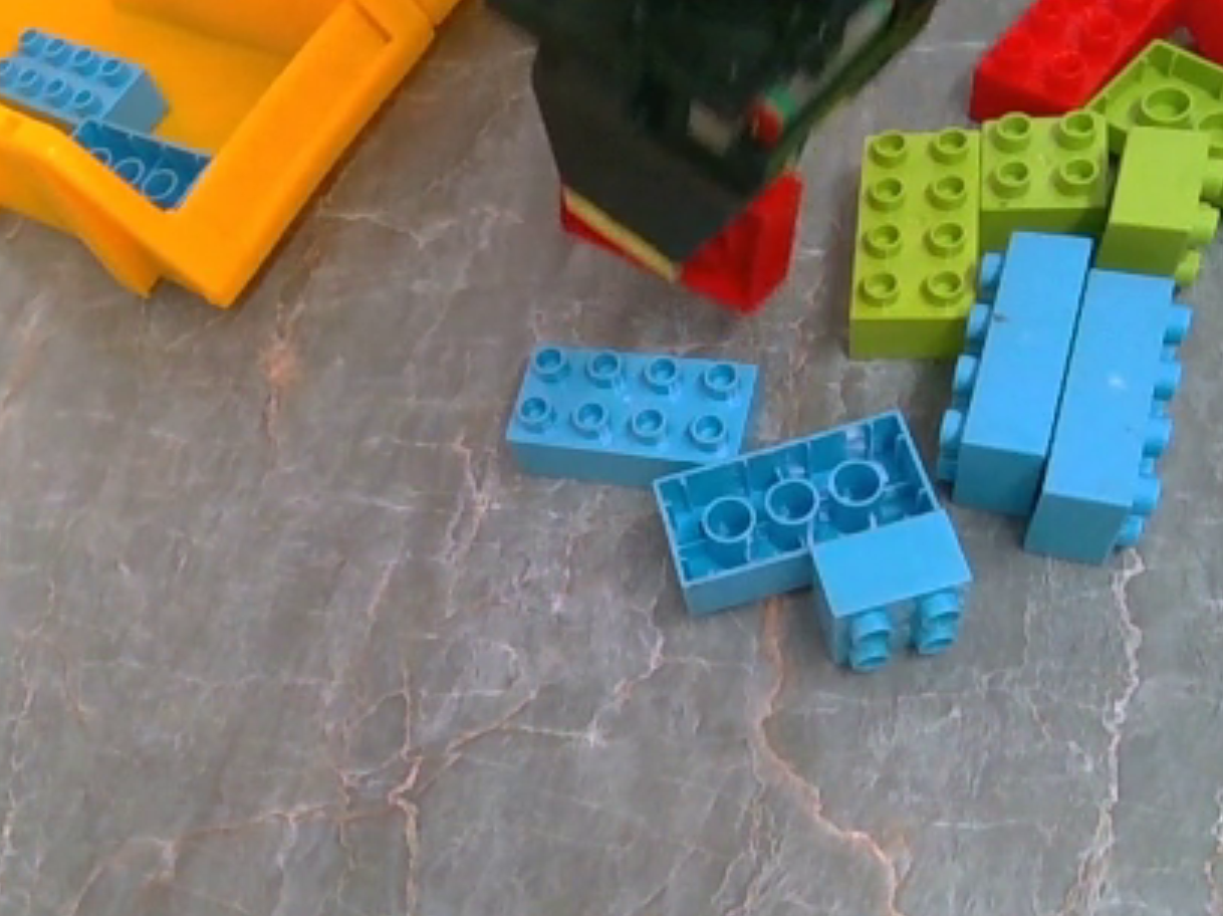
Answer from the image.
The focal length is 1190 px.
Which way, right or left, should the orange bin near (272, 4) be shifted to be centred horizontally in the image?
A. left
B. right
B
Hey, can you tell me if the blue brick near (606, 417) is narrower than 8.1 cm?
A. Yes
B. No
A
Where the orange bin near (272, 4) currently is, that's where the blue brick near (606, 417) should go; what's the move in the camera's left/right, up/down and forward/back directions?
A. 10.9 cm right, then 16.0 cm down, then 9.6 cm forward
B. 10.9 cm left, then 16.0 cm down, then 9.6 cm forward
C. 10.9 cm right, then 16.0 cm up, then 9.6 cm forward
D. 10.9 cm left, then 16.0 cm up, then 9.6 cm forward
D
